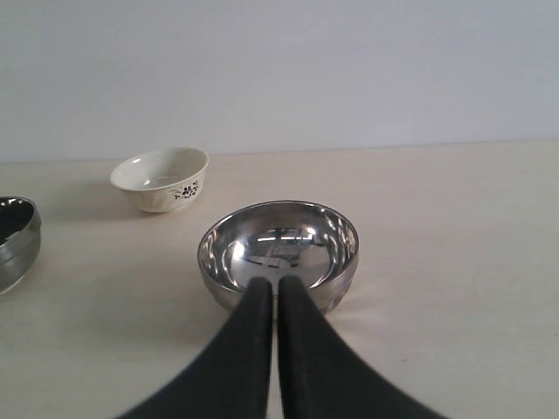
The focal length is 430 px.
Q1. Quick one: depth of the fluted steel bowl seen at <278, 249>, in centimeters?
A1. approximately 40.4 cm

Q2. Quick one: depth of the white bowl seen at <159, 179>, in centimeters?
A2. approximately 61.2 cm

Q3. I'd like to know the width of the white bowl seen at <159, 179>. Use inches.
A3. approximately 4.4 in

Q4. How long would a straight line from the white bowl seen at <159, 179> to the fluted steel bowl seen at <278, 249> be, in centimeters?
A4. approximately 27.7 cm

